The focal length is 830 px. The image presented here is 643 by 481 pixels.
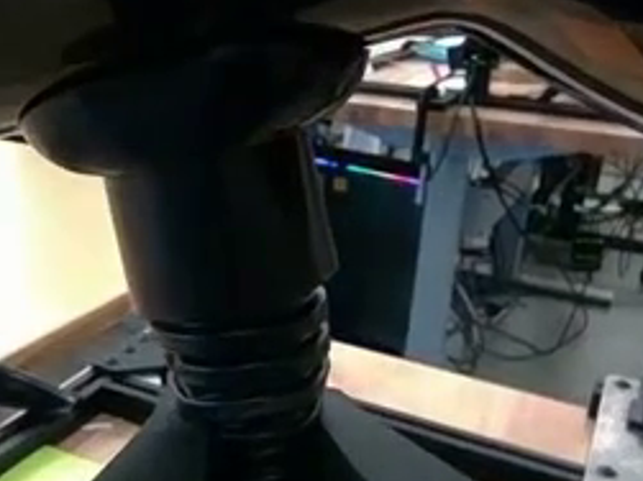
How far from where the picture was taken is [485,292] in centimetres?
263.6

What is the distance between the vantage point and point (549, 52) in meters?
0.078

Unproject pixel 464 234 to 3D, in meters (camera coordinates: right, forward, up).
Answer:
(0.315, 1.961, 0.012)

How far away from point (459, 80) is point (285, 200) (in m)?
1.836

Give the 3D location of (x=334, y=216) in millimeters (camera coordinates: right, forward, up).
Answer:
(24, 2179, 61)

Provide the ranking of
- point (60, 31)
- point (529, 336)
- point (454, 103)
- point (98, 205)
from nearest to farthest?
1. point (60, 31)
2. point (98, 205)
3. point (454, 103)
4. point (529, 336)

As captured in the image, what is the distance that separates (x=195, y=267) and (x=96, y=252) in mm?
778

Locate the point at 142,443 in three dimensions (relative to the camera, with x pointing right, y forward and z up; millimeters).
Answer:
(-19, 84, -21)

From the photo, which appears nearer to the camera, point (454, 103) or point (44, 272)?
point (44, 272)

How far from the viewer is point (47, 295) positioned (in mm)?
712

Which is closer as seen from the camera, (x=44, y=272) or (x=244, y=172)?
(x=244, y=172)

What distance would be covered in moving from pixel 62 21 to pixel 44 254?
0.783 meters

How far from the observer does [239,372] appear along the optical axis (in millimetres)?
88

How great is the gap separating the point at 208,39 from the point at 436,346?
2.000m

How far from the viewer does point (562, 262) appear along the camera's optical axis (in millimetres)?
2904

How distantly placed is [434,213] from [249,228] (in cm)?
184.2

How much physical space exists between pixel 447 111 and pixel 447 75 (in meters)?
0.203

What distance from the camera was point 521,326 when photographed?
2542 mm

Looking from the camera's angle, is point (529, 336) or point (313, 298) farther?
point (529, 336)

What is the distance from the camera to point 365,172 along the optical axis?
2.074m

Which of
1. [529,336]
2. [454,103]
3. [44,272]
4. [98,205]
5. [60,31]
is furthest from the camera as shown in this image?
[529,336]

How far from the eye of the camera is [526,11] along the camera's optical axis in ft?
0.247

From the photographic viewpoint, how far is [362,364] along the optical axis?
23.58 inches
